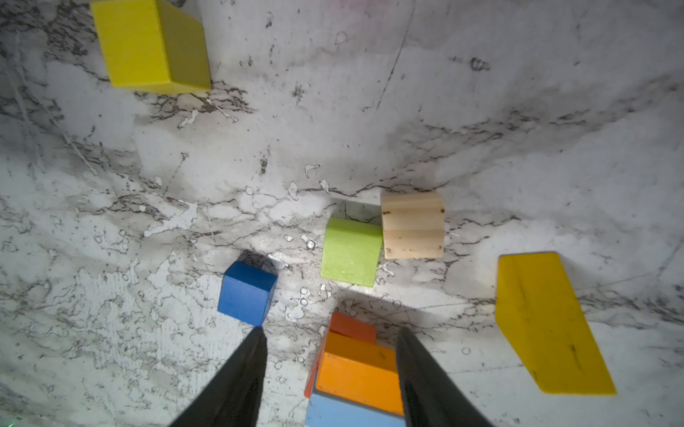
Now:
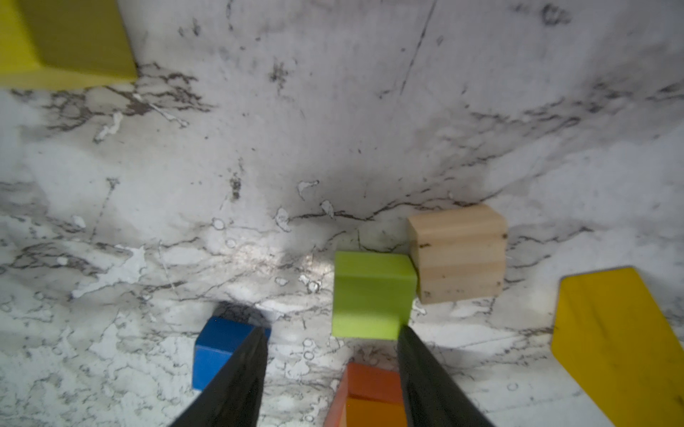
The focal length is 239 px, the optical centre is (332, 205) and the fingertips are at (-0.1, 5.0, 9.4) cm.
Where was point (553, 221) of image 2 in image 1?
[489, 209]
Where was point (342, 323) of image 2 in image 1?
[328, 267]
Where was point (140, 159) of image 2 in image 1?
[204, 141]
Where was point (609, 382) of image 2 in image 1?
[521, 331]
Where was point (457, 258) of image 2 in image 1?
[409, 225]
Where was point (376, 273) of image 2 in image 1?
[353, 231]
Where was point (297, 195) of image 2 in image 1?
[304, 174]
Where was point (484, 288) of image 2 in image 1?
[429, 250]
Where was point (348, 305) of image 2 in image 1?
[333, 255]
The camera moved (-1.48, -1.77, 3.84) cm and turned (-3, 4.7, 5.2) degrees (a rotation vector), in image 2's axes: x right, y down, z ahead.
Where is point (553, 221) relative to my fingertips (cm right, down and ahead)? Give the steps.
Match in image 1: (489, 209)
Lens distortion: small
Without the rotation = (489, 209) rotated by (3, -4.7, -5.2) degrees = (462, 184)
Disparity in x = 462 − 553 = -91 px
Pixels from centre = 462 − 332 = 130 px
Depth = (focal length × move right − pixels from centre × move ahead) ÷ disparity = (239 × (-1.48) − 130 × 3.84) ÷ (-91) = (-353.72 − 499.2) ÷ (-91) = -852.92 ÷ (-91) = 9.4 cm
Right of the camera = (x − centre x) × depth ÷ focal length = (553 − 332) × 9.4 ÷ 239 = 8.7 cm
Down from the camera = (y − centre y) × depth ÷ focal length = (221 − 205) × 9.4 ÷ 239 = 0.6 cm
Offset = (right, down, depth) − fingertips = (8.7, 0.6, 9.4) − (-0.1, 5.0, 9.4) = (8.8, -4.4, 0.0) cm
If I closed now, would that point be between the fingertips? no
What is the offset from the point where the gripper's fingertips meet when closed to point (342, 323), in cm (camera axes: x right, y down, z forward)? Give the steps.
Match in image 1: (328, 267)
Lens distortion: small
Without the rotation = (328, 267) rotated by (3, -4.7, -5.2) degrees = (314, 255)
Disparity in y = 255 − 323 = -68 px
Pixels from centre = 255 − 205 = 50 px
Depth = (focal length × move down − pixels from centre × move ahead) ÷ disparity = (239 × (-1.77) − 50 × 3.84) ÷ (-68) = (-423.03 − 192) ÷ (-68) = -615.03 ÷ (-68) = 9.0 cm
Right of the camera ≈ 0.4 cm
Down from the camera ≈ 4.2 cm
Offset = (right, down, depth) − fingertips = (0.4, 4.2, 9.0) − (-0.1, 5.0, 9.4) = (0.5, -0.8, -0.4) cm
If I closed now, would that point be between the fingertips? yes
